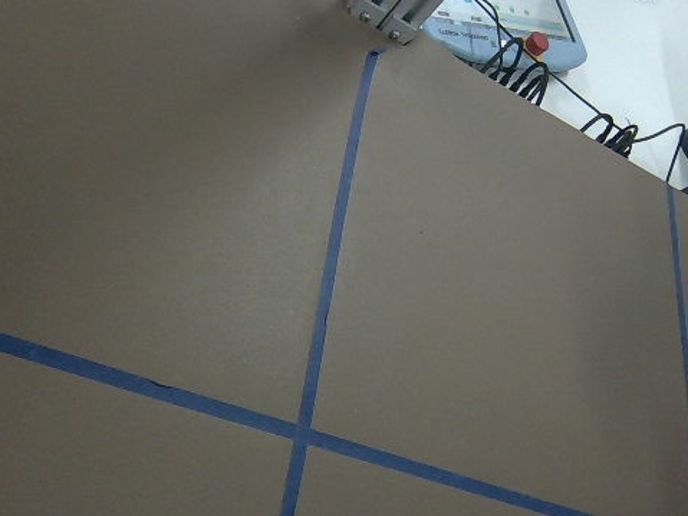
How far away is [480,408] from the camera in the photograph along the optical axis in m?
0.507

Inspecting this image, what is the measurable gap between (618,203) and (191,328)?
48.7cm

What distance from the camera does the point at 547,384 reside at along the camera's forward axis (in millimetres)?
552

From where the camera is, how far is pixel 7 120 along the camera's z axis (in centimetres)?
40.8

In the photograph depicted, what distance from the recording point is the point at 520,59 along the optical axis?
0.845 metres

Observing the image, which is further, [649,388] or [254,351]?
[649,388]

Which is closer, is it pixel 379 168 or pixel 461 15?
pixel 379 168

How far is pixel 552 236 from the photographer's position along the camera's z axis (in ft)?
2.051

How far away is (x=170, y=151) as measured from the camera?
0.456 metres

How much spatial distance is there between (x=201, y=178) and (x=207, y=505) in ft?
0.693

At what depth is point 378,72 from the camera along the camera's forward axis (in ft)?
1.936

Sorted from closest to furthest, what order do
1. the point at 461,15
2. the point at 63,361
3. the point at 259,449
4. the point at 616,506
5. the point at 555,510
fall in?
the point at 63,361 < the point at 259,449 < the point at 555,510 < the point at 616,506 < the point at 461,15

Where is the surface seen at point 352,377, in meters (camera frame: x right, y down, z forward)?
(0.006, 0.082, 0.461)

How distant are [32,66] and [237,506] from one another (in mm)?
303

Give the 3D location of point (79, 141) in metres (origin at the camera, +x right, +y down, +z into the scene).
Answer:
(-0.168, -0.074, 0.426)

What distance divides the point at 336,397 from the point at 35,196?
227 mm

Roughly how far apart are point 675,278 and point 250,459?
0.513 m

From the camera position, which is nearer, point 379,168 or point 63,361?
point 63,361

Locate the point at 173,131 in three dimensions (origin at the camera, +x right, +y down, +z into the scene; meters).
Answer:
(-0.118, -0.088, 0.463)

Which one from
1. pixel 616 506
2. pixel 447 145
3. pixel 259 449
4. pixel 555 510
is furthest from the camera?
pixel 447 145

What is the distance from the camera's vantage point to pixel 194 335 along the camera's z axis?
0.415 metres

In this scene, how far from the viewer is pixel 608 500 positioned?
0.535m

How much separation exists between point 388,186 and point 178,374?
0.772ft
